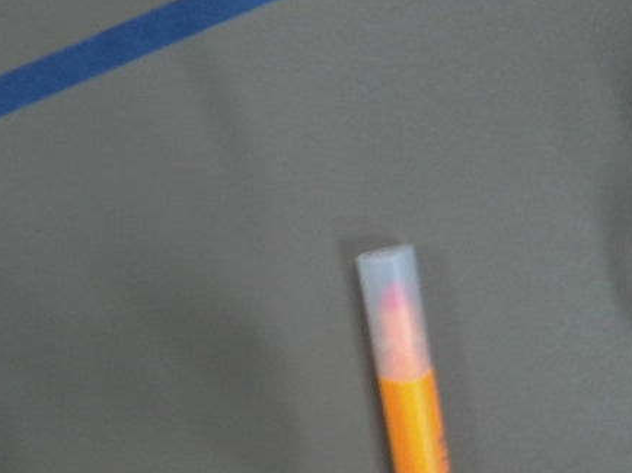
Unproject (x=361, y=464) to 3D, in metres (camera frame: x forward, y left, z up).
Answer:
(0.212, -0.015, -0.073)

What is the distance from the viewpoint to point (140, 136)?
20.0cm

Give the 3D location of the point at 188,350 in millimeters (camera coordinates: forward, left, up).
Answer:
(206, 40, -35)

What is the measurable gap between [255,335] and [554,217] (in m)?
0.10

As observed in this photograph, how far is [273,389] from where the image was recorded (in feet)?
0.68

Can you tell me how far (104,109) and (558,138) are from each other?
13.4 centimetres

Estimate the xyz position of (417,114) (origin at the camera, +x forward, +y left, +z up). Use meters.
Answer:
(0.204, -0.029, 0.036)

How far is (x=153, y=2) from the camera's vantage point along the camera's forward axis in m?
0.20

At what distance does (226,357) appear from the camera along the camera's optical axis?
20.7 cm

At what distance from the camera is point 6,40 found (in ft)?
0.64

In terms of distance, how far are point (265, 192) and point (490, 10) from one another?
8.2cm

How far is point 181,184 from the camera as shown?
0.662 ft

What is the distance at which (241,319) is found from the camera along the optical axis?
20.6 centimetres

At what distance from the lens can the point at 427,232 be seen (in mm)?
207

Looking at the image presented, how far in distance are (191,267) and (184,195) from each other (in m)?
0.02

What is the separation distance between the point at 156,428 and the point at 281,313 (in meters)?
0.06

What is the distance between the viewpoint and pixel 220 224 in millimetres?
204

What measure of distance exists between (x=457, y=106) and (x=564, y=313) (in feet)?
0.23
